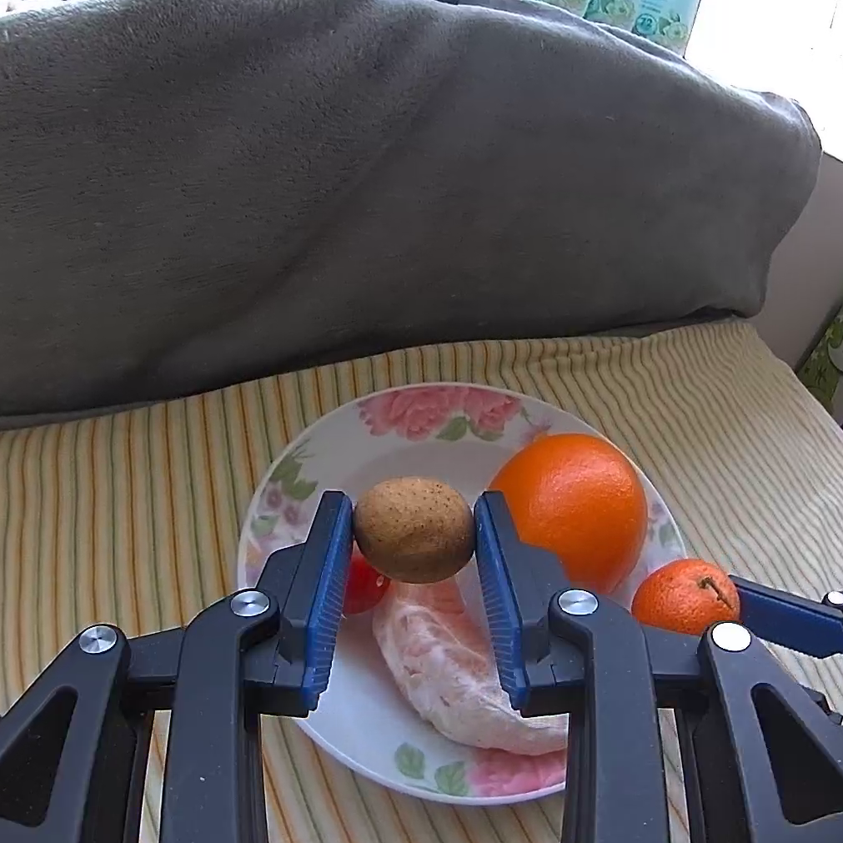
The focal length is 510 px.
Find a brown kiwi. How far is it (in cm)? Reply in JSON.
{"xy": [416, 529], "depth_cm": 11.1}
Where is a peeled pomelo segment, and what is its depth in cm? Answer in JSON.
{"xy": [458, 671], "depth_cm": 13.8}
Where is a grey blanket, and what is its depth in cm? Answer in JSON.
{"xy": [258, 196], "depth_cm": 18.2}
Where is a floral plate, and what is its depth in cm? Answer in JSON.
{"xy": [333, 434], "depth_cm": 21.2}
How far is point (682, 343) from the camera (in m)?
0.332
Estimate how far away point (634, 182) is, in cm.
25.8
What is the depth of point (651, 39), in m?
0.381
